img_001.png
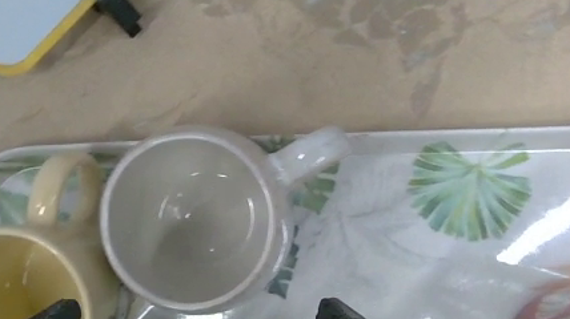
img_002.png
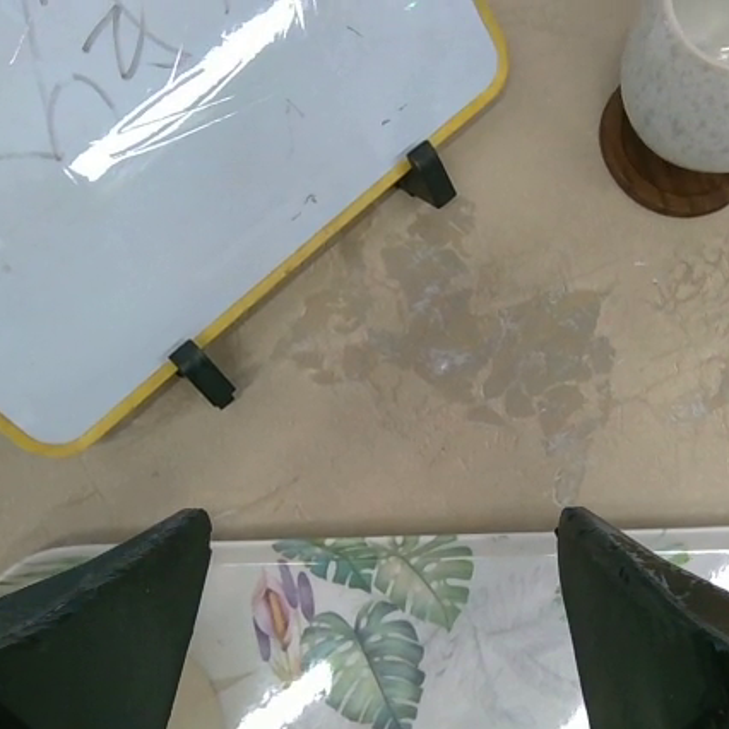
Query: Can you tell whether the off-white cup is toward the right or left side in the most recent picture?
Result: Right.
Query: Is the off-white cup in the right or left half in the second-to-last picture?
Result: Left.
